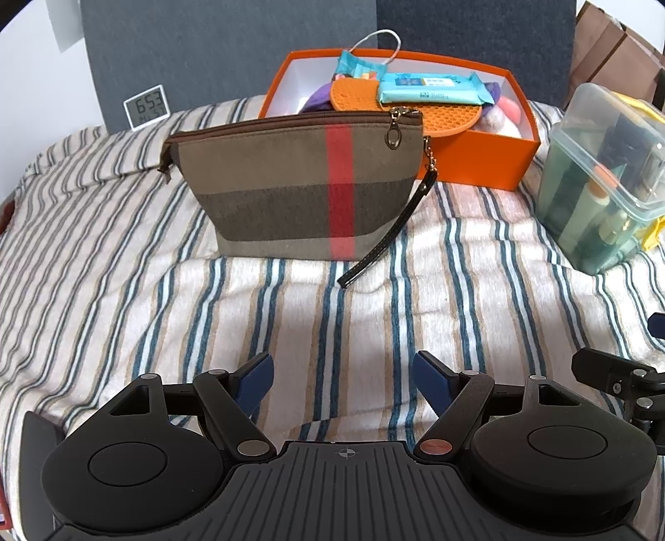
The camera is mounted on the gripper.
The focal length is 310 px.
Question: How far does the small digital clock located at x=148, y=108 lie from the point of view of this shot?
(A) 93 millimeters
(B) 416 millimeters
(C) 153 millimeters
(D) 252 millimeters
Answer: B

Question: is the orange box located at x=478, y=162 further away than 190 millimeters from cam
(A) No
(B) Yes
Answer: B

Question: Checking: how far is the spot at pixel x=102, y=370 from my camera right now?
(A) 238 millimeters
(B) 55 millimeters
(C) 114 millimeters
Answer: A

Question: Tell which is farther away: the blue wipes pack located at x=432, y=90 or the brown plaid zip pouch located at x=299, y=187.
(A) the blue wipes pack
(B) the brown plaid zip pouch
Answer: A

Question: does the spot at pixel x=318, y=76 sit further than 240 millimeters away from the lens
(A) No
(B) Yes
Answer: B

Question: camera to the spot at pixel x=442, y=505 distance pls
(A) 25 millimeters
(B) 43 millimeters
Answer: B

